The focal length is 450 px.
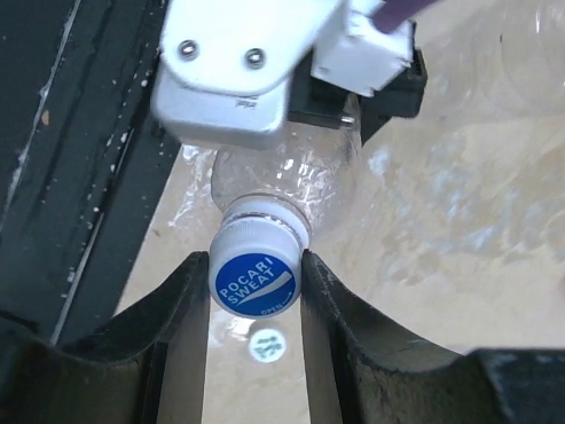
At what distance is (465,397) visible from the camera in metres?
0.032

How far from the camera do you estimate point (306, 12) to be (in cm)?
12.8

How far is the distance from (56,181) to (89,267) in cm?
7.0

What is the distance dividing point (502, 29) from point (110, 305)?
1.179ft

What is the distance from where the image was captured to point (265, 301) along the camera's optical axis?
0.458 ft

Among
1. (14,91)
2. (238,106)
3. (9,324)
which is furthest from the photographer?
(9,324)

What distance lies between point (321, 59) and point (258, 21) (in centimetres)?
2.8

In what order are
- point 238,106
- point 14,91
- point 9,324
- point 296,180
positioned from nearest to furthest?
point 238,106 < point 296,180 < point 14,91 < point 9,324

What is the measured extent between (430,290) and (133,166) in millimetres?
249

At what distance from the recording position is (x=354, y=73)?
114 millimetres

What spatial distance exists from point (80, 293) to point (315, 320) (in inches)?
11.91

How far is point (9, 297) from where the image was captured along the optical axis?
0.331m

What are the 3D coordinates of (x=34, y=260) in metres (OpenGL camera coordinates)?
(-0.186, -0.037, -0.328)

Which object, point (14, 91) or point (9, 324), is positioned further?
point (9, 324)

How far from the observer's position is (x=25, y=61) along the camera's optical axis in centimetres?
30.0

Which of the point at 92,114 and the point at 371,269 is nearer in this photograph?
the point at 92,114

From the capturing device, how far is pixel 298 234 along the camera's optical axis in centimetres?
15.4

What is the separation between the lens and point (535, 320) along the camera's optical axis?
0.377 meters

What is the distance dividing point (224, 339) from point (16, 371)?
0.048m

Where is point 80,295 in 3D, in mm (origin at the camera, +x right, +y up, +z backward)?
(-156, -64, -342)

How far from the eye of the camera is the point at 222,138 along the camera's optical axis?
0.138 meters

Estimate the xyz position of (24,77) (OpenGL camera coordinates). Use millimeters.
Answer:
(-179, 94, -301)

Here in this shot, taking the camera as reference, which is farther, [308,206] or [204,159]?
[204,159]
